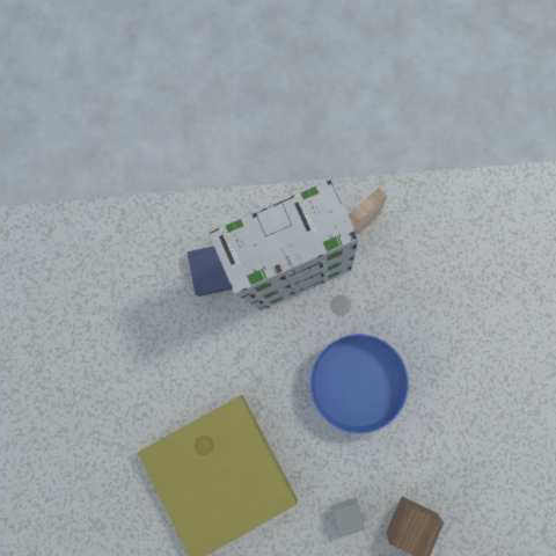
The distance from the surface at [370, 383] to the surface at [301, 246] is 251 millimeters.
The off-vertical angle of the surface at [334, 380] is 90°.
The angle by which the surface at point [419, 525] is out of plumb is 90°.
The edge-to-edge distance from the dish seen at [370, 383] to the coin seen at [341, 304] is 27 millimeters.
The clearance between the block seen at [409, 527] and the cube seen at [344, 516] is 27 millimeters.
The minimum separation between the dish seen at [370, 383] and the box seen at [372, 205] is 111 millimeters.
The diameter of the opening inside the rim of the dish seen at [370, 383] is 105 millimeters.
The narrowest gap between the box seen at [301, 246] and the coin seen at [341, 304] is 21 millimeters.
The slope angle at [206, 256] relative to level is 0°.
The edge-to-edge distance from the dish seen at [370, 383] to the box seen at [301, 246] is 67 millimeters.
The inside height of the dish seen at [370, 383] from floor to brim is 38 millimeters.
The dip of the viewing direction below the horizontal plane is 82°.
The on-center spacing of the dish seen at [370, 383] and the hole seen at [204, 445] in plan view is 185 millimeters.
